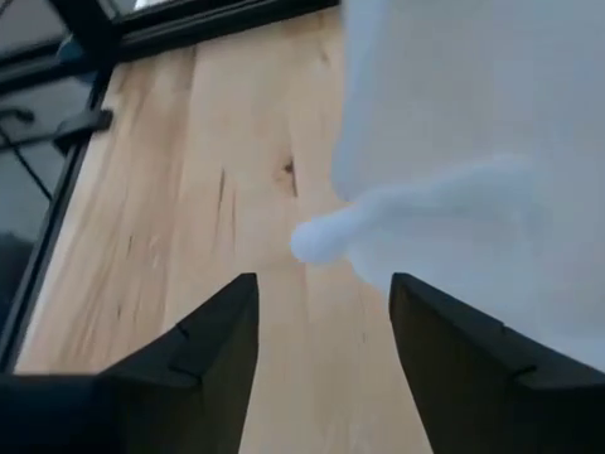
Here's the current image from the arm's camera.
the bandage @ (518, 177) camera depth:
24.2cm
pixel (199, 162) camera depth:
31.2cm
pixel (213, 385) camera depth:
6.2cm
pixel (82, 167) camera depth:
34.1cm
